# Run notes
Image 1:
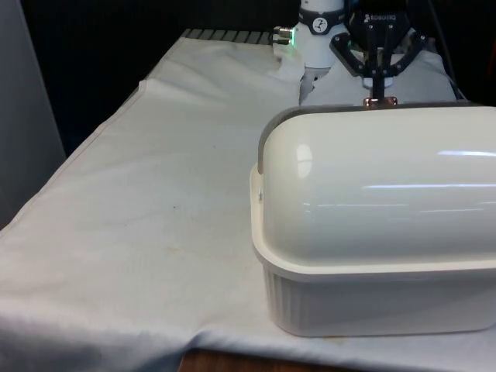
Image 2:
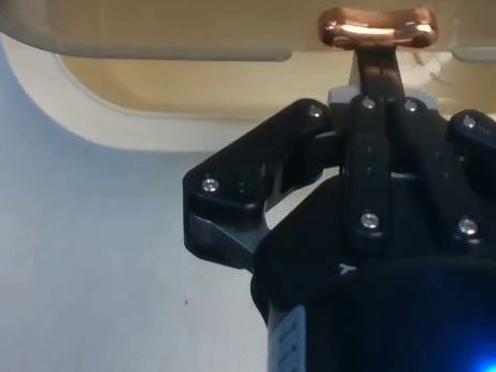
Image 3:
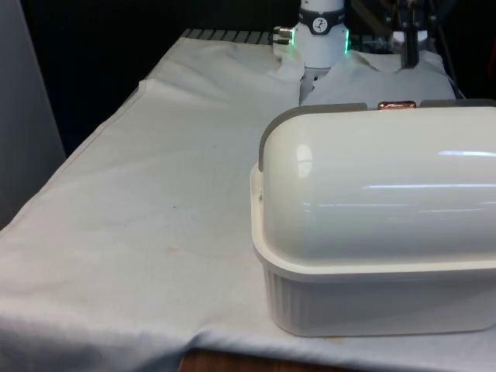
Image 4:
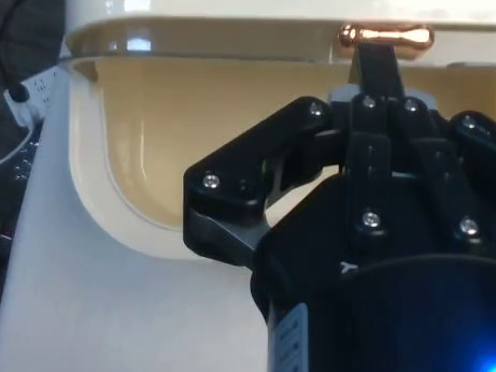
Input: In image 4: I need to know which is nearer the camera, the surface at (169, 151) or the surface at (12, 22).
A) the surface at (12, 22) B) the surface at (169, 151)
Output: B) the surface at (169, 151)
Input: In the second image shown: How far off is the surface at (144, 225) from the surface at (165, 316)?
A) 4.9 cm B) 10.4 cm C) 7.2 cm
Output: C) 7.2 cm
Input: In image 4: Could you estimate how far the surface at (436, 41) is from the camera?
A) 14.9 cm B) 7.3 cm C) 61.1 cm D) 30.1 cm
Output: D) 30.1 cm
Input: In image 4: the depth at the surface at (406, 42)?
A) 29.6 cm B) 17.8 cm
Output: A) 29.6 cm
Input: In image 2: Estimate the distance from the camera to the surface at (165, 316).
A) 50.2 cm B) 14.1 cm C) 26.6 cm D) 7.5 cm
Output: A) 50.2 cm
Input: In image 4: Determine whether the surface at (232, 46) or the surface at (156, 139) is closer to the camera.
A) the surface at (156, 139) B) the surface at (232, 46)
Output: B) the surface at (232, 46)
